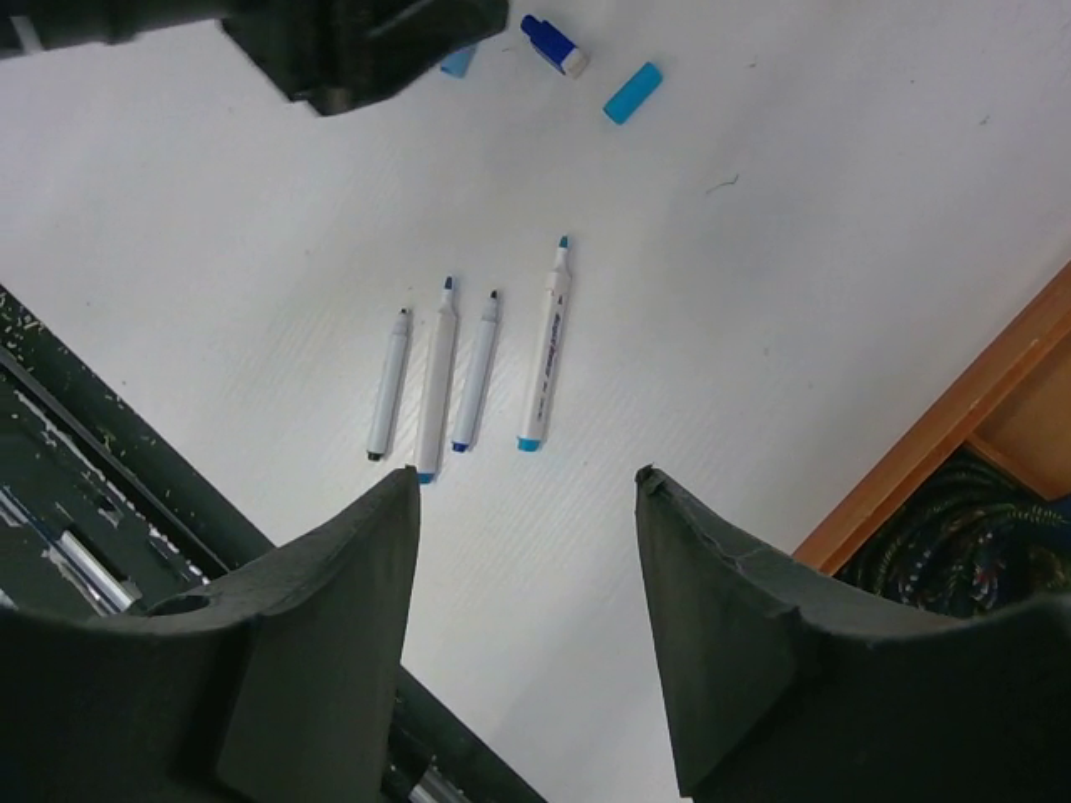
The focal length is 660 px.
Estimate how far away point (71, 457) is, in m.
0.423
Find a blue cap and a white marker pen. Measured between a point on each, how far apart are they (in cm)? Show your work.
Blue cap: at (645, 82), depth ~ 31.8 cm
White marker pen: at (556, 296), depth ~ 33.0 cm
Offset in the image plane ~ 11.2 cm
Depth offset = 33.0 - 31.8 = 1.2 cm
Straight-line distance = sqrt(offset in the image plane**2 + depth offset**2) = sqrt(11.2**2 + 1.2**2) = 11.3 cm
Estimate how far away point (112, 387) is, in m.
0.416
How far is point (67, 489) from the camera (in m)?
0.423
